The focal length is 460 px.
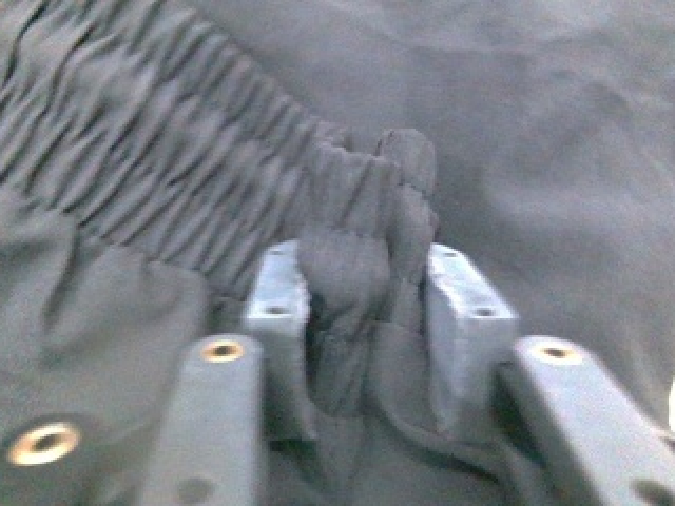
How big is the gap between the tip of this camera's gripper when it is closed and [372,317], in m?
0.024

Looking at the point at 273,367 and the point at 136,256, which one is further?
the point at 136,256

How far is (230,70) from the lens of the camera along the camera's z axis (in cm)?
12.3

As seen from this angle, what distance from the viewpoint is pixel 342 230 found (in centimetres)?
9.1

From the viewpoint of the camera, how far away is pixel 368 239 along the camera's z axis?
0.297 ft

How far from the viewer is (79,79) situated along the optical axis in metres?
0.109

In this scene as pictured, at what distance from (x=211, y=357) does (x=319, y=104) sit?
0.357ft

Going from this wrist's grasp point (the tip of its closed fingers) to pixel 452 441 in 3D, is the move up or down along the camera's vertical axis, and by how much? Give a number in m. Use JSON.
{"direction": "down", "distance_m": 0.026}

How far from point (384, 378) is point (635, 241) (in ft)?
0.270

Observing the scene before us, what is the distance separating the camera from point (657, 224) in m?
0.126

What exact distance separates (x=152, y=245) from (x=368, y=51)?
103 millimetres

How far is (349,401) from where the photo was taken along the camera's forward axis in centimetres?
8.8

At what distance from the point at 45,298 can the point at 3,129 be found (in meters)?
0.047

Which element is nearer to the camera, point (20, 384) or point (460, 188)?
point (20, 384)

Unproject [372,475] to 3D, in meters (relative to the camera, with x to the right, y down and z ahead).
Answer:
(0.006, 0.041, 0.084)

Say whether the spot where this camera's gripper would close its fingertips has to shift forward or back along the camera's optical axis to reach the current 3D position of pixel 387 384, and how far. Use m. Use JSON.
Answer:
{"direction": "back", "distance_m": 0.026}

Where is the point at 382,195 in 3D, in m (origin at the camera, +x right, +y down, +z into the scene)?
(0.009, -0.011, 0.090)

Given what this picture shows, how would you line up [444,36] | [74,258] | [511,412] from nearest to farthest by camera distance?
[511,412] → [74,258] → [444,36]

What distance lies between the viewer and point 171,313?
104 mm

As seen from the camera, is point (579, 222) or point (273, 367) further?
point (579, 222)

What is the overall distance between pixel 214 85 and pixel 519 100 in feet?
0.328

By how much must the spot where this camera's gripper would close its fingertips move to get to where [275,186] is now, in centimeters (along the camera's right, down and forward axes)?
(-2.1, -2.4, 0.9)

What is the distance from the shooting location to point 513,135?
0.148 metres

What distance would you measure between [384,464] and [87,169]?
0.095 m

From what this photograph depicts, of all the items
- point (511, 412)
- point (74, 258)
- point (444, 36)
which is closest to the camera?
point (511, 412)

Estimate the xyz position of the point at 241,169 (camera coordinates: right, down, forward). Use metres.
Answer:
(-0.025, -0.022, 0.120)

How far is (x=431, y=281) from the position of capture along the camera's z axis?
0.088 m
